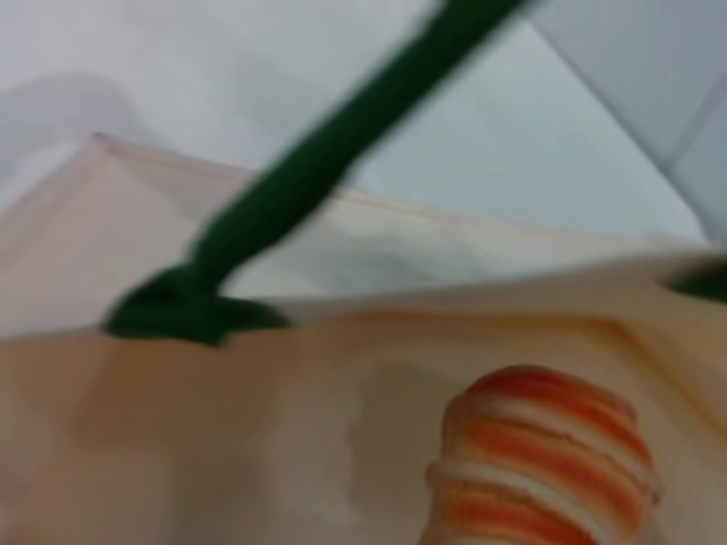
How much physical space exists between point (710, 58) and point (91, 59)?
0.36 m

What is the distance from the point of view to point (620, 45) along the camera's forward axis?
0.44m

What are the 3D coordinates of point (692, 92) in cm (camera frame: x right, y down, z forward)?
(18.5, -10.5, 40.1)

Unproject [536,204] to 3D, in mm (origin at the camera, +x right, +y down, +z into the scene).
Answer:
(97, -41, 403)

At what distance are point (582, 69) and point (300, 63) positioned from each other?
19.4 cm

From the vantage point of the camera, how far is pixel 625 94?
1.468ft

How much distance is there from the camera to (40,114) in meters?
0.39

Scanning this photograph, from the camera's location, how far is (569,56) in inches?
19.20

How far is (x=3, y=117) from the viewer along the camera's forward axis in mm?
381

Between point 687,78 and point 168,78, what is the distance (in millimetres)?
308

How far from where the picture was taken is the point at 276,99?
16.87 inches

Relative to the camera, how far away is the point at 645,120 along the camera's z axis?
43.7 cm

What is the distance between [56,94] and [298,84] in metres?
0.14

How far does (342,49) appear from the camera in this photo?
1.543 feet

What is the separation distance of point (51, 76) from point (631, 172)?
0.35 metres

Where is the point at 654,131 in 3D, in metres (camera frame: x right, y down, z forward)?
(0.176, -0.089, 0.432)

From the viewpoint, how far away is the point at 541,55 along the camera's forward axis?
0.50 m

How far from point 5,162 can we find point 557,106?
13.27 inches
